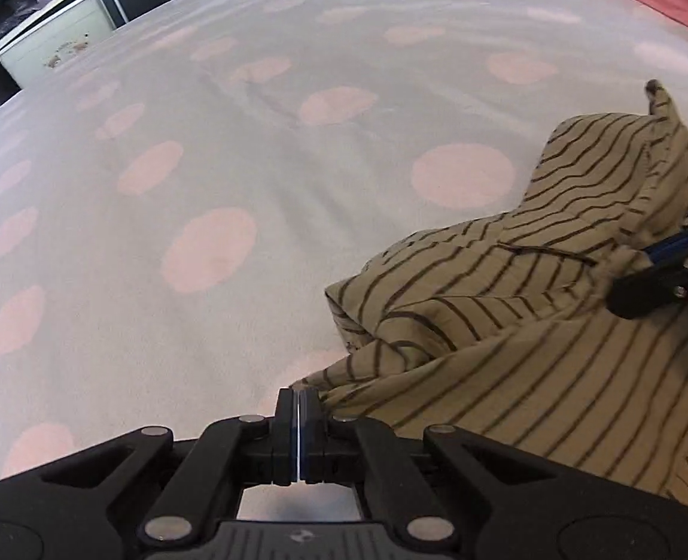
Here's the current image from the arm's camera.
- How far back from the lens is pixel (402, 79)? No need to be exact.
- About 15 inches
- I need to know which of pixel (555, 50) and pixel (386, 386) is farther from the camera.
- Pixel (555, 50)
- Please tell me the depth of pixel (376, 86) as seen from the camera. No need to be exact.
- About 15 inches
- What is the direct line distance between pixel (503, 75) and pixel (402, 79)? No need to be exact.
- About 4 inches
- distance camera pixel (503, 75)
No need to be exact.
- About 14 inches
